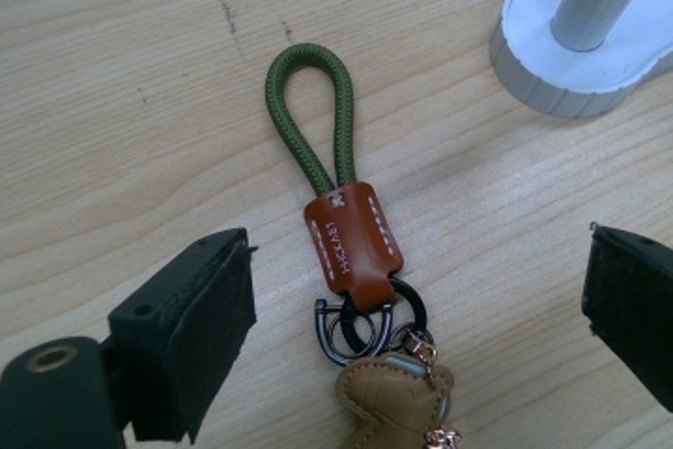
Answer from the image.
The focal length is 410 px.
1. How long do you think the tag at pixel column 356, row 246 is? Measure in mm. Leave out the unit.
40
